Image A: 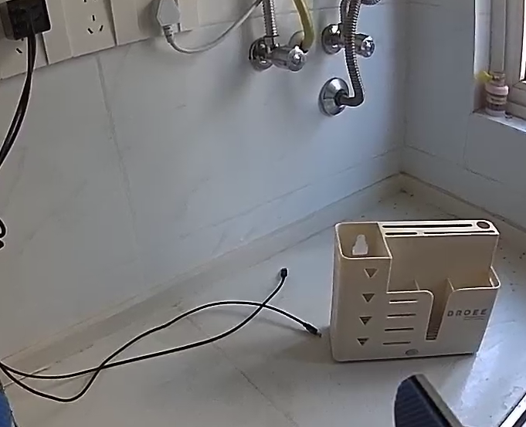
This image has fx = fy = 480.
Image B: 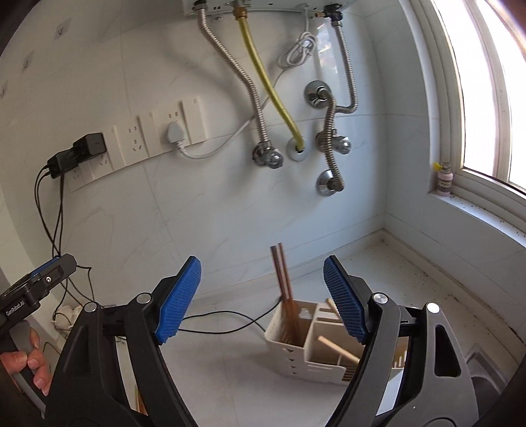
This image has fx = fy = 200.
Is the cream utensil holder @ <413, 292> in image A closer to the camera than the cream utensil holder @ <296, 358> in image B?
no

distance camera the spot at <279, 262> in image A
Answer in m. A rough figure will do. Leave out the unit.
0.80

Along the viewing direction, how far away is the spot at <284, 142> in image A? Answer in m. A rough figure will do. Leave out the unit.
0.74

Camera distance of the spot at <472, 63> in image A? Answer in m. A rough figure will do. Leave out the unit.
0.76

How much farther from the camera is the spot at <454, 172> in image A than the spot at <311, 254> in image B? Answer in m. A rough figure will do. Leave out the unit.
0.35

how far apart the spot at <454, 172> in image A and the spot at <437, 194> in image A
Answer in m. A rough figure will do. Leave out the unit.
0.07

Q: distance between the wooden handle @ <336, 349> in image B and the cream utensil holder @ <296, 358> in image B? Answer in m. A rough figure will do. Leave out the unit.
0.06

